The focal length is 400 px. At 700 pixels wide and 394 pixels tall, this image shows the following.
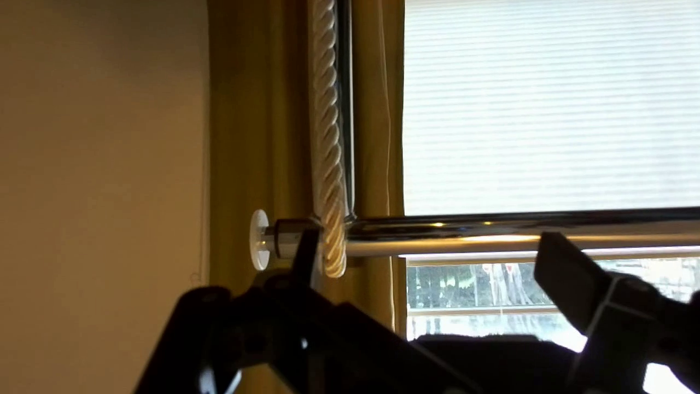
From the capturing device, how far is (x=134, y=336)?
1160 millimetres

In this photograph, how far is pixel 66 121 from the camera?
1.23 m

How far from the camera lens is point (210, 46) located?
1.13 m

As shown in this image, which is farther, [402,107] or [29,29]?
[29,29]

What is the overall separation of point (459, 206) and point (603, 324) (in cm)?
103.6

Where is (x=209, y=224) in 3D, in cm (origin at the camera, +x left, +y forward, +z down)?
(39.5, 110.8, 7.3)

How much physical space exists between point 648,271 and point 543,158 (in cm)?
46.2

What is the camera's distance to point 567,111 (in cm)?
111.4

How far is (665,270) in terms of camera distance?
1156mm

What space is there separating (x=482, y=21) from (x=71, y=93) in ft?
4.11

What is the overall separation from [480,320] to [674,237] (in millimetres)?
1017

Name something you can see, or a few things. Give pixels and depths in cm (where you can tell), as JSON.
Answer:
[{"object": "white twisted rope", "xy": [330, 143]}, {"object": "horizontal rod", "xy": [465, 232], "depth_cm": 23.8}]

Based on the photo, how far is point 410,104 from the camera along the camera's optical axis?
1133 millimetres

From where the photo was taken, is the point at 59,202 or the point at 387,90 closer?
the point at 387,90

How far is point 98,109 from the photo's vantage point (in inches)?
48.33

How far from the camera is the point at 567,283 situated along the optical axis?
0.452 feet

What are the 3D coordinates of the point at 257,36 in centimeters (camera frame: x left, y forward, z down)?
(25.3, 106.7, -43.0)

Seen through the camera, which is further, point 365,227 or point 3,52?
point 3,52
